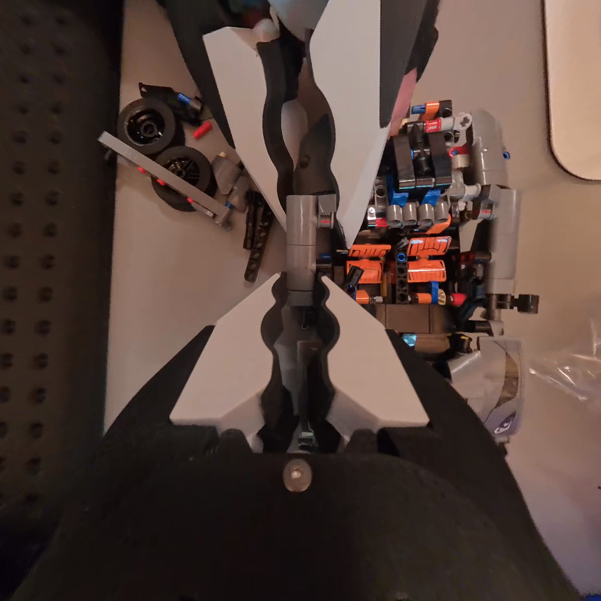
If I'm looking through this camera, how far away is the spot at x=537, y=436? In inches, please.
6.8 inches, roughly.
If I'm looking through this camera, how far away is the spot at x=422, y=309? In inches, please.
5.6 inches, roughly.
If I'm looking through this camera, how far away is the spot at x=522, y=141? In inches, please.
7.4 inches, roughly.
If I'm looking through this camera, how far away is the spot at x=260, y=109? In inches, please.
4.3 inches, roughly.
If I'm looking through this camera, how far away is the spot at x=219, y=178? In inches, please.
7.0 inches, roughly.
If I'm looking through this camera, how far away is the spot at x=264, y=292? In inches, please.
4.4 inches, roughly.
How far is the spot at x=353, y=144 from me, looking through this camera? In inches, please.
4.2 inches, roughly.
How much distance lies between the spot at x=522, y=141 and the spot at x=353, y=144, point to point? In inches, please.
6.8 inches or so.
